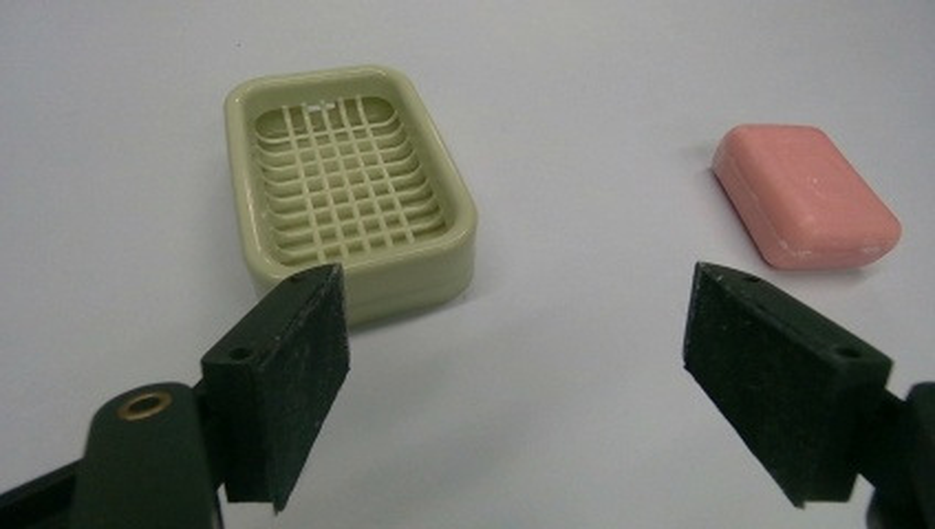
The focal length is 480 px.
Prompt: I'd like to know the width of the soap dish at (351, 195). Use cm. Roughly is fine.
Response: approximately 8 cm

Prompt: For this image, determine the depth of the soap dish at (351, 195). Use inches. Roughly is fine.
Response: approximately 8 in

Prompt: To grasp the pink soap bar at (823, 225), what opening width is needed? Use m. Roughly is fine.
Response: approximately 0.08 m

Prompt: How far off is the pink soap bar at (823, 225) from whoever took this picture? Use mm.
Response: approximately 202 mm

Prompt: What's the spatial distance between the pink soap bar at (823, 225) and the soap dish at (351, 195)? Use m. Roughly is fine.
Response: approximately 0.20 m

